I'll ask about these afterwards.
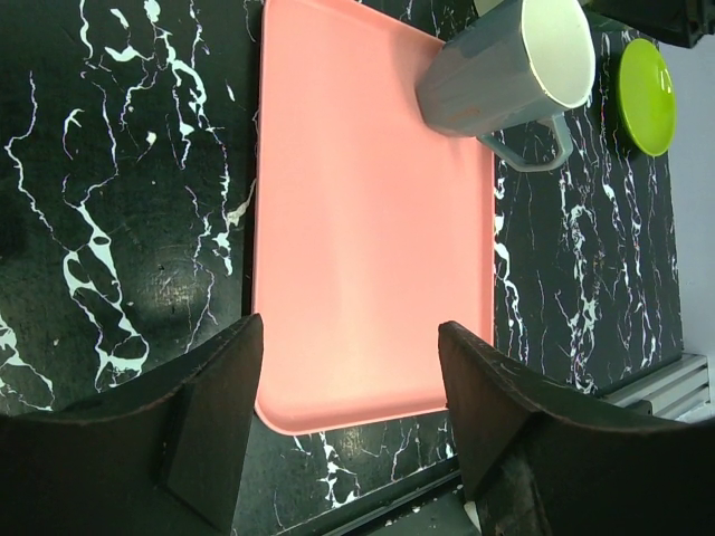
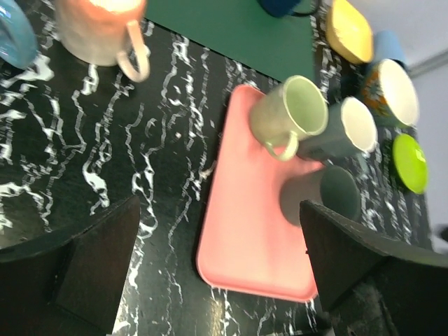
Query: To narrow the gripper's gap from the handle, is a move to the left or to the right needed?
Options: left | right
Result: left
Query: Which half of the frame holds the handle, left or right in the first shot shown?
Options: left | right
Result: right
